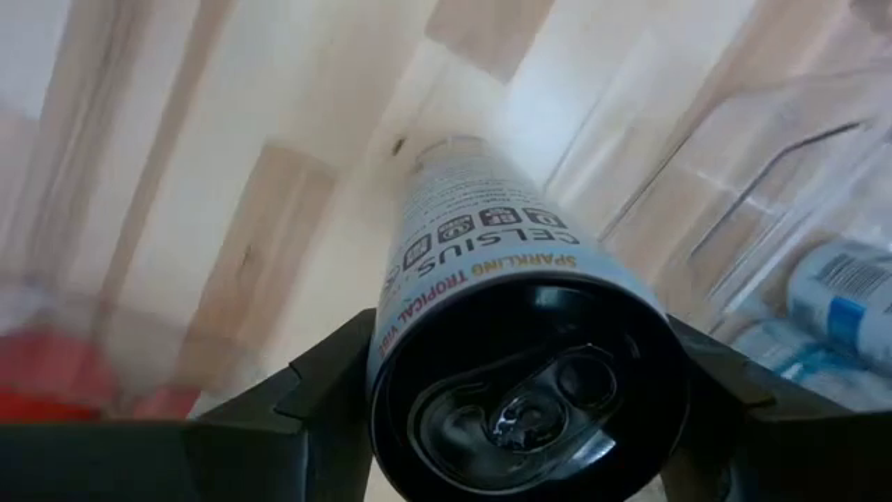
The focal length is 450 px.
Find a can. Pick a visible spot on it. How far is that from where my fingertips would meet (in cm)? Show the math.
Where the fingertips would meet: at (497, 331), depth ≈ 10.9 cm
Can: at (527, 375), depth ≈ 7.7 cm
Forward = object depth − fingertip depth = 7.7 − 10.9 = -3.2 cm
Right of the fingertips ≈ 0.2 cm
Down from the fingertips ≈ 0.2 cm
Total distance = √(forward² + right² + down²) = √((-3.2)² + 0.2² + 0.2²) = 3.2 cm
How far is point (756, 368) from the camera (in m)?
0.075
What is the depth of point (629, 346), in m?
0.076
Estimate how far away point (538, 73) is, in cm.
21.6
